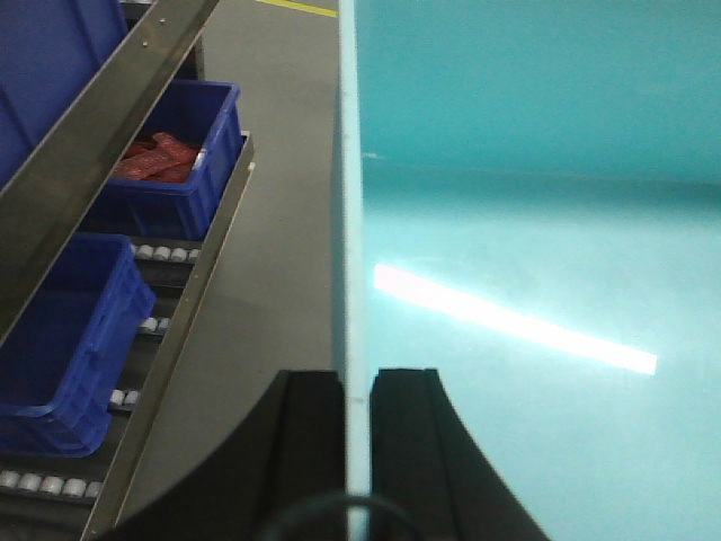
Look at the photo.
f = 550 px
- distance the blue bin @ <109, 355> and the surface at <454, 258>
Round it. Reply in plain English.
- I get 86cm.
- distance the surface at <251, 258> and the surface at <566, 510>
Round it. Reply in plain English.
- I get 124cm.
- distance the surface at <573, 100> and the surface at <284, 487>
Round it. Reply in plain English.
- I get 22cm.
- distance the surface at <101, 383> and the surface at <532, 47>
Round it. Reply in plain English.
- I get 91cm.
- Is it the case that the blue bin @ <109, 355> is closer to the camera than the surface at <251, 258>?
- yes
